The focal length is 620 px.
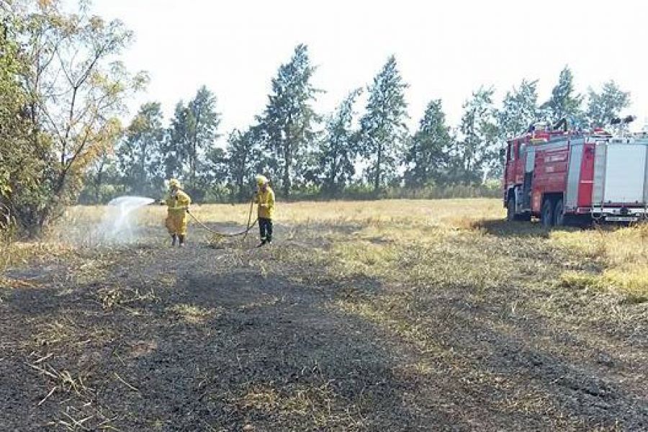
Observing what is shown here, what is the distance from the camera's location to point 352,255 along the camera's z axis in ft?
41.0

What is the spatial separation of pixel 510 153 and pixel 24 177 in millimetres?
15910

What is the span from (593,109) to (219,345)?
73524 millimetres

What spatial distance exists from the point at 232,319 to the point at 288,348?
141 cm

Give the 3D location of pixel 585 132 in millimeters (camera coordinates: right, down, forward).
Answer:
(7590, -2412, 17938)

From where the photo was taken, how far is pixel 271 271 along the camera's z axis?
10.5 meters

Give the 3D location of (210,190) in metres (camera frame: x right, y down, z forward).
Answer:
(-10.78, -2.43, 58.78)

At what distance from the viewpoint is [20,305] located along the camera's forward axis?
7.46 m

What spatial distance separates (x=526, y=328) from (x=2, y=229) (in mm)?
11081

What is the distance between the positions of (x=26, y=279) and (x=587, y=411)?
8088 mm

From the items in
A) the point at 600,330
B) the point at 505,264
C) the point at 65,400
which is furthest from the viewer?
the point at 505,264

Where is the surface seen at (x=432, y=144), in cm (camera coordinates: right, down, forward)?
(1077, -712, 6150)

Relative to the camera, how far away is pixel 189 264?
11188 millimetres

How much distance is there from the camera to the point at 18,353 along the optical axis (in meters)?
5.57

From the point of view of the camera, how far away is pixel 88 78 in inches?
655

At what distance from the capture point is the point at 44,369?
203 inches

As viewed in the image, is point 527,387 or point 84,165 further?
point 84,165

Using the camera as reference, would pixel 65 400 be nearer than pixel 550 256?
Yes

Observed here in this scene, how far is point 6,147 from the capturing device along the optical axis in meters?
12.5

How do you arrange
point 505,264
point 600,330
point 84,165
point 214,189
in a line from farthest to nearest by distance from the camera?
1. point 214,189
2. point 84,165
3. point 505,264
4. point 600,330

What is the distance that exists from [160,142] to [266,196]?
54327 millimetres

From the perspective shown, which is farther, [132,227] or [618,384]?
[132,227]

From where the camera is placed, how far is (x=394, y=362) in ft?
17.4
